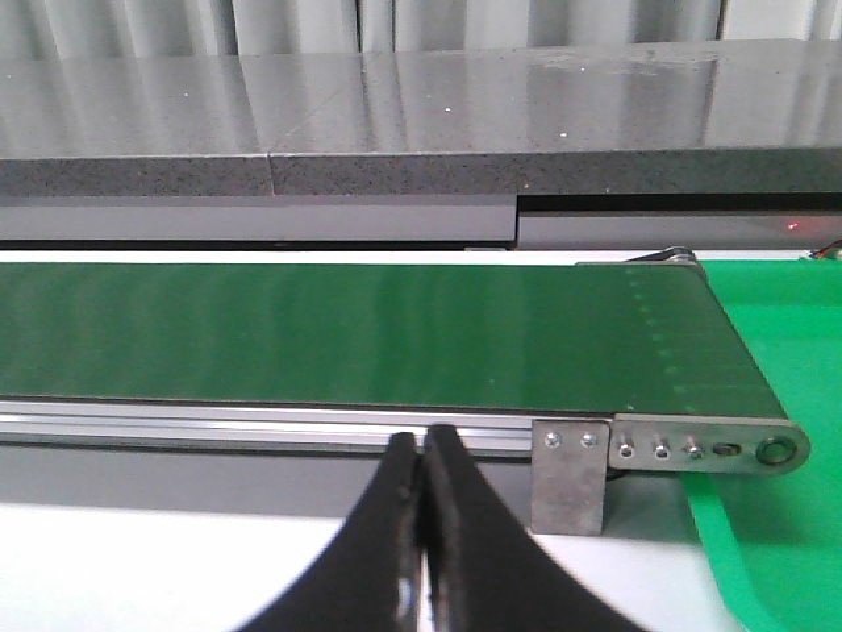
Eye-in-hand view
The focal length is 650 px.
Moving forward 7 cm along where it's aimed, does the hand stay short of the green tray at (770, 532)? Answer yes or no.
Yes
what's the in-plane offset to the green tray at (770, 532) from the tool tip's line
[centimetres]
Right by 16.3 cm, down by 14.0 cm
